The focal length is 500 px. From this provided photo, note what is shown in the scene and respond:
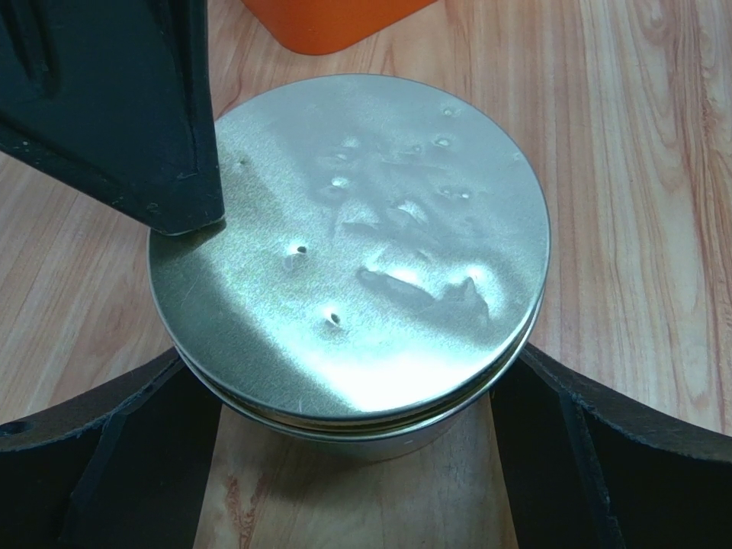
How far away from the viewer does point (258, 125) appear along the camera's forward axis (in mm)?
112

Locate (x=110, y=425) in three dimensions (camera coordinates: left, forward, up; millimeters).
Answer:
(41, 78, -24)

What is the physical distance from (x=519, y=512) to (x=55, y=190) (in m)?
0.198

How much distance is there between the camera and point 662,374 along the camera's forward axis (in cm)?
15.0

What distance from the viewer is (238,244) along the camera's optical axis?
9.7 centimetres

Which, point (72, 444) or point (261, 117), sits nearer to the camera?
point (72, 444)

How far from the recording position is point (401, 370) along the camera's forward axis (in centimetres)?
8.5

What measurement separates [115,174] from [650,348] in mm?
155

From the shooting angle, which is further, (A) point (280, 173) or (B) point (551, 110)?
(B) point (551, 110)

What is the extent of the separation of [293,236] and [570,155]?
13.4 cm

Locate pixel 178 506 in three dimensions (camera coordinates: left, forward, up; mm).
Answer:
(41, 105, -50)

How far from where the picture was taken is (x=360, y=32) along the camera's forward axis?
0.708 feet

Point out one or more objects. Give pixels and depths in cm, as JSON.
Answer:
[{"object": "lid", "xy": [360, 240], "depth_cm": 9.6}]

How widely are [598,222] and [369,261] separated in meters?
0.116

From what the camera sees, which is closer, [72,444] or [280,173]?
[72,444]

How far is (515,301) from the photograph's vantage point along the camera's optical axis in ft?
0.293

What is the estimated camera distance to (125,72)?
0.239 feet

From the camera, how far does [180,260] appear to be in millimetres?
96
